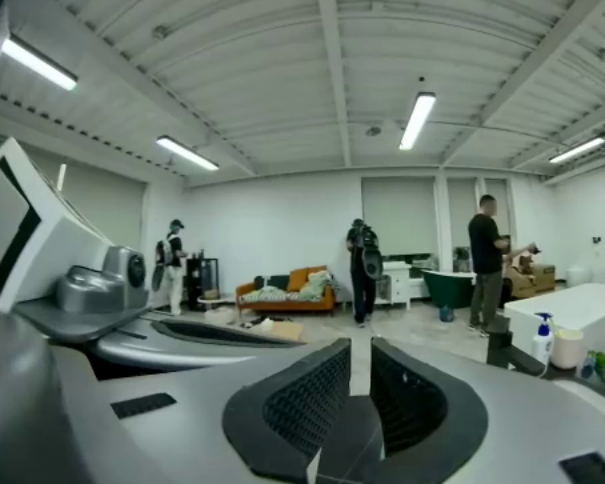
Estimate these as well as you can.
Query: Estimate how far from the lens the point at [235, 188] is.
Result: The depth is 4341 mm.
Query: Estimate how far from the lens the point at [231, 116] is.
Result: The depth is 2491 mm.
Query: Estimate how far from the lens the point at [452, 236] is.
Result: The depth is 3347 mm.
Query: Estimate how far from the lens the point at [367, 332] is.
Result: The depth is 2402 mm.
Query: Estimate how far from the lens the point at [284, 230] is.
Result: The depth is 4004 mm.
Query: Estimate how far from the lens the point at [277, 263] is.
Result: The depth is 4004 mm.
